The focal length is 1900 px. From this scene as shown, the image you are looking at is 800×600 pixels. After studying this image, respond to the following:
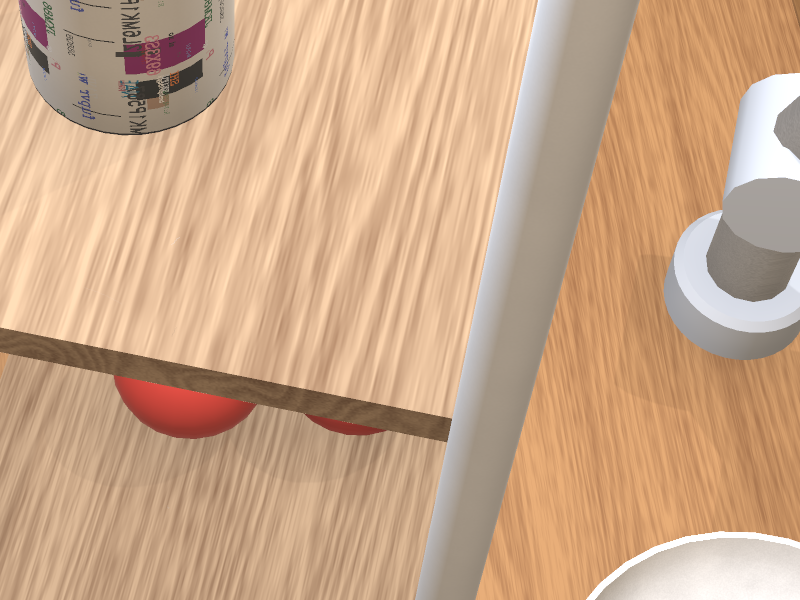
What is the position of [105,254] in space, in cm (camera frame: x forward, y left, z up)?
(57.4, 8.9, 1.4)

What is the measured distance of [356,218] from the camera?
58.8 cm

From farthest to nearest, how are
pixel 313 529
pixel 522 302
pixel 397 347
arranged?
pixel 313 529 > pixel 397 347 > pixel 522 302

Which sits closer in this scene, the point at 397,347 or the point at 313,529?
the point at 397,347

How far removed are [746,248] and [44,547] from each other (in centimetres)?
35.9

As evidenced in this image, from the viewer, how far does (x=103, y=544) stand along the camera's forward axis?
2.852 ft

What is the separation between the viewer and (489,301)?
0.483 meters

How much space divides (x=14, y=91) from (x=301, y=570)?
0.336 metres

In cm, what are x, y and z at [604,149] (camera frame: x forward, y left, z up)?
(102.9, -11.1, 8.2)

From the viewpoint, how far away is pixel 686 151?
3.386 feet

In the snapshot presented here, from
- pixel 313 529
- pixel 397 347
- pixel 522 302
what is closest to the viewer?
pixel 522 302

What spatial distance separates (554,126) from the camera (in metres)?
0.414

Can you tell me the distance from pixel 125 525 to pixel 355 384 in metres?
0.347

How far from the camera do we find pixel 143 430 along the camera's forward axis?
902 millimetres

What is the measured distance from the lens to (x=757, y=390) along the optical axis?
0.956 m

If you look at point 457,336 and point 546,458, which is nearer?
point 457,336

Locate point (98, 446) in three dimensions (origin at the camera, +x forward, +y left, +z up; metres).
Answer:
(0.895, 0.142, -0.069)

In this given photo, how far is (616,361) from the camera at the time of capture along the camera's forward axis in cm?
95.9

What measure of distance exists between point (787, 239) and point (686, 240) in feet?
0.290

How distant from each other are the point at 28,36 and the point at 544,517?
0.421 m

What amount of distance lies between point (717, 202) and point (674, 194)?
2.3cm

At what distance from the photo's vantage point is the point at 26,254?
0.572 m

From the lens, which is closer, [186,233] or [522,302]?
[522,302]
